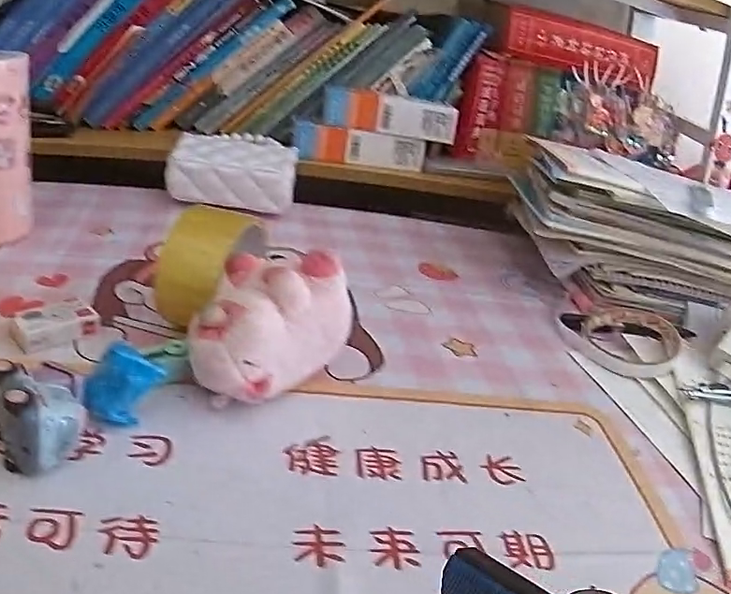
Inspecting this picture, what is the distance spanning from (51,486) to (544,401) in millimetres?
318

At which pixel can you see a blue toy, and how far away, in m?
(123, 380), 0.345 m

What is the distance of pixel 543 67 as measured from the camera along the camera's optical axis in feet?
2.760

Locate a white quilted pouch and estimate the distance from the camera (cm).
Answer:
(232, 171), 64.8 cm

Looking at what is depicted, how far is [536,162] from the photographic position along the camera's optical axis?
696 mm

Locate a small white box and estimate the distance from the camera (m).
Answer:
(54, 324), 0.406 m

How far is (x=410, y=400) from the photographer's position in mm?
433

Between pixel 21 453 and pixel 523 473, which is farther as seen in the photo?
pixel 523 473

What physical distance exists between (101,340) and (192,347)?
0.091m

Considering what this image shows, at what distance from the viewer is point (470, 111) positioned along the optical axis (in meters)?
0.801

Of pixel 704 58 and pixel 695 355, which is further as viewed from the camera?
pixel 704 58

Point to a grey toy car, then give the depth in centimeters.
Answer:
[36,417], 29.1 centimeters

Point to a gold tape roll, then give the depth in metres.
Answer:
[202,263], 0.414 metres

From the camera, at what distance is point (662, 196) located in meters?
0.555

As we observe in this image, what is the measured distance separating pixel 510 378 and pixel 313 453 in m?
0.178

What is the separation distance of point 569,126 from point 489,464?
0.527 m

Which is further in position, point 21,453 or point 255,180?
point 255,180

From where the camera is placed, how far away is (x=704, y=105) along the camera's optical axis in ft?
2.648

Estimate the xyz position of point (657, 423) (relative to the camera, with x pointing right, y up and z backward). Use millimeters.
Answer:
(213, -82, -465)

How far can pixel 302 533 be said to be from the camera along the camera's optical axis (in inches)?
12.24

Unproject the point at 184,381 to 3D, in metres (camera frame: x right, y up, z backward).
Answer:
(-0.107, -0.050, -0.402)

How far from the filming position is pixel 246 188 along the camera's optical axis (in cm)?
65.8

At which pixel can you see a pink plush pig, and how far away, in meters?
[272, 328], 0.373 meters
